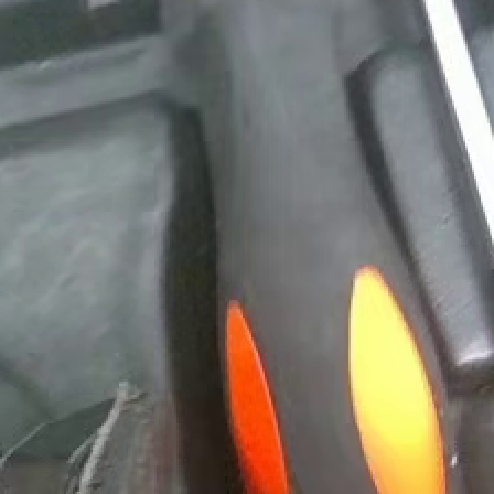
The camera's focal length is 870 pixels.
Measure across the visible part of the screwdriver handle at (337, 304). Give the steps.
Real span ~ 2.5 cm
Opposite edges: (220, 328), (417, 289)
Apparent span = sqrt((417 - 220)**2 + (328 - 289)**2) = 201 px
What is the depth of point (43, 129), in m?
0.11
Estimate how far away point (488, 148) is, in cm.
11.2
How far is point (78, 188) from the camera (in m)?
0.11
